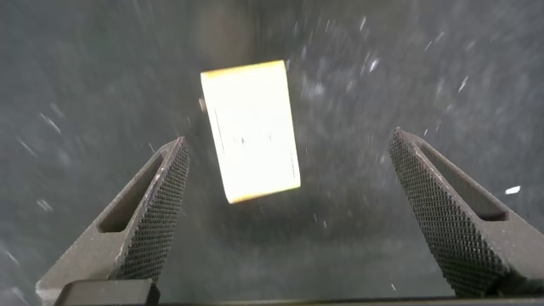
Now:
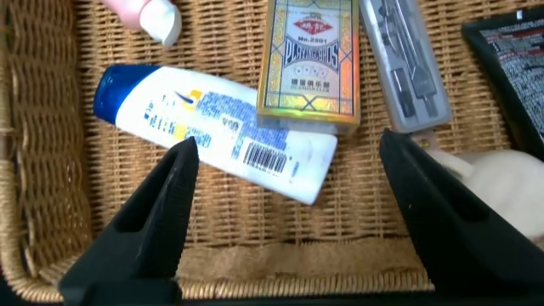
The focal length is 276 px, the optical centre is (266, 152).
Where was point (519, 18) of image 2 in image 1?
out of view
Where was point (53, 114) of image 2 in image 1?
out of view
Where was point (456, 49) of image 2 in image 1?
out of view
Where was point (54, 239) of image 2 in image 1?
out of view
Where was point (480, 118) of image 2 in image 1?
out of view
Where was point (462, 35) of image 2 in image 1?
out of view
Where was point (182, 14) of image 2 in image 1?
out of view
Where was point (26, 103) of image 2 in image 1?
out of view
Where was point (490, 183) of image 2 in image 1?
out of view
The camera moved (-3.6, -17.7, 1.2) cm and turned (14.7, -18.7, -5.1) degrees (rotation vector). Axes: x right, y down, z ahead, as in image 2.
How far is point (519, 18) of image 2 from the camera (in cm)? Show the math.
Same point in image 1: out of view, so can't triangulate
Depth by eye ≈ 18.3 cm
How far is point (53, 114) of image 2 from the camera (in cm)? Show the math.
Same point in image 1: out of view, so can't triangulate
Depth by eye ≈ 19.0 cm
